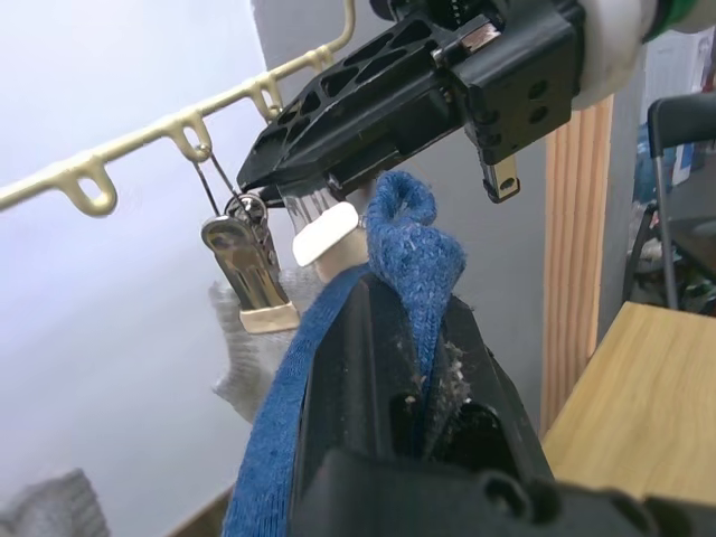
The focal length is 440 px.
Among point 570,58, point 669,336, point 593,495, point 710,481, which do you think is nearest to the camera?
point 593,495

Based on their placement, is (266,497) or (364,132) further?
(364,132)

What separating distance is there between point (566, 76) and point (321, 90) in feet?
0.214

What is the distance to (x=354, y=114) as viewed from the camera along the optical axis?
4.69 inches

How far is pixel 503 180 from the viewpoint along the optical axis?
0.145 metres

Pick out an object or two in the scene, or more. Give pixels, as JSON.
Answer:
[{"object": "free clip", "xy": [252, 274]}]

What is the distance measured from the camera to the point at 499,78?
10.6cm

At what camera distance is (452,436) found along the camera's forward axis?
62 mm

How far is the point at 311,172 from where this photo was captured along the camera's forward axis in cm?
12.3

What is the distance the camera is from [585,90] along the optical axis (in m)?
0.121

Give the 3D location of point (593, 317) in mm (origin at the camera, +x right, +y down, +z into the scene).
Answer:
(299, 64, 553)

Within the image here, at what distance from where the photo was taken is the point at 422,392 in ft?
0.211

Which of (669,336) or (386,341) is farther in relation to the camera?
(669,336)

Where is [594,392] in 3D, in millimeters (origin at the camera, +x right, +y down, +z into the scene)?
(247, 131, 453)

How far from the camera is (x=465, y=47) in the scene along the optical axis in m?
0.111

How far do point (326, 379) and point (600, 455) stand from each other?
0.424 m

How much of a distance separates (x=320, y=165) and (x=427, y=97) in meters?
0.034

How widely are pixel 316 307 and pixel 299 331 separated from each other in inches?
0.43
